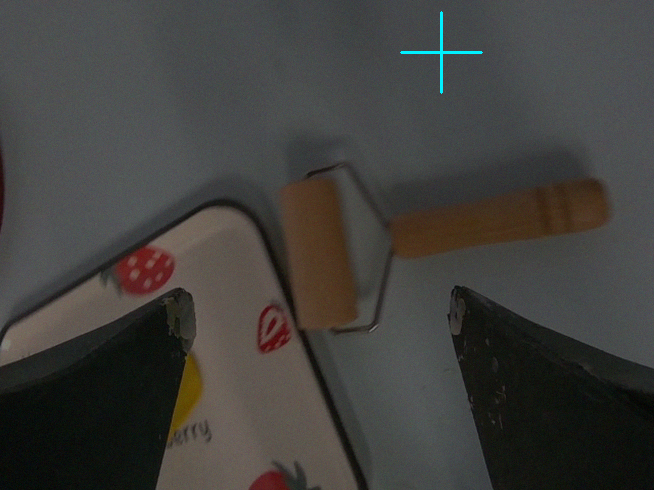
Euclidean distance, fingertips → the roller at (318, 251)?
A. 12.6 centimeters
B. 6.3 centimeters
A
